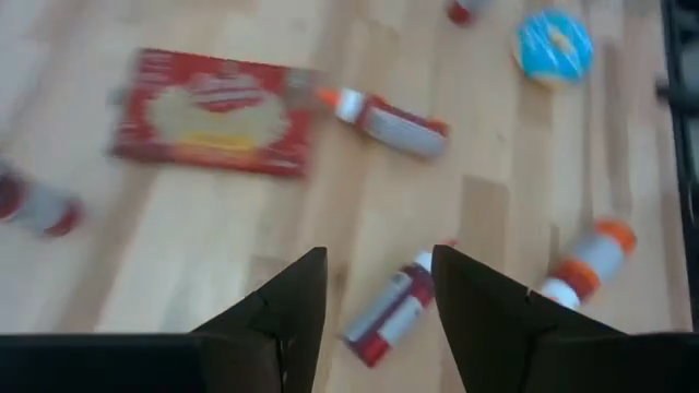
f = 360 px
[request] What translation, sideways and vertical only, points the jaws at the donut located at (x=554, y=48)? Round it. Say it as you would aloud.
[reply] Right: eight inches; up: three inches
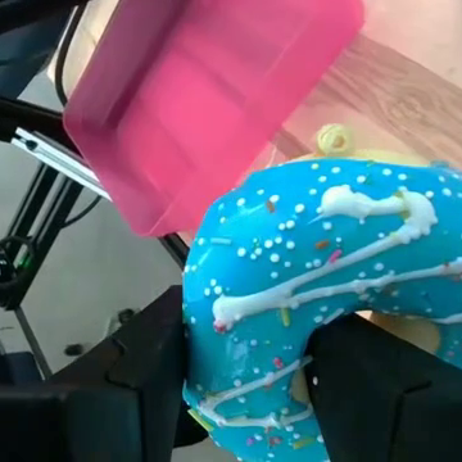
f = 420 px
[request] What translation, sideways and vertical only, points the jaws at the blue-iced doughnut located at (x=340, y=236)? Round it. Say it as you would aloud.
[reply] Right: one inch; up: one inch
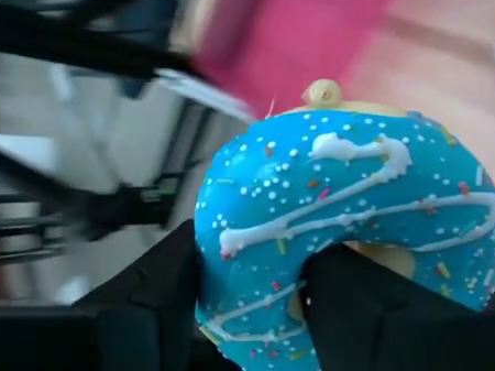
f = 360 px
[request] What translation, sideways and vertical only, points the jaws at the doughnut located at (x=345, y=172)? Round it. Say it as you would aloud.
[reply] Right: one inch; up: one inch
